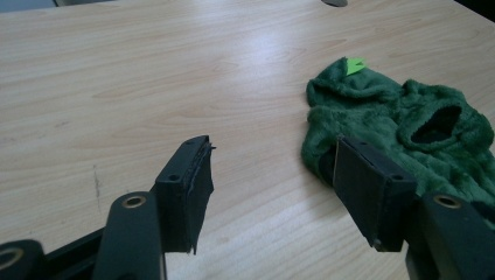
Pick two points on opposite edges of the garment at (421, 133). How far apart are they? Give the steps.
True size ≈ 15.7 cm
Edge pixels: (308, 114), (489, 145)
Apparent size = √((489 − 308)² + (145 − 114)²) = 184 px
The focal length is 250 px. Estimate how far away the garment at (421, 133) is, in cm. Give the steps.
Distance = focal length × true size / apparent size = 250 × 15.7 / 184 = 21.3 cm
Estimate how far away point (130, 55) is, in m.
0.289
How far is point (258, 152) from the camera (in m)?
0.230
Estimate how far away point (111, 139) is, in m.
0.221
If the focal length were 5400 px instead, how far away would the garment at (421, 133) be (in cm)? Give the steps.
Distance = focal length × true size / apparent size = 5400 × 15.7 / 184 = 460.8 cm
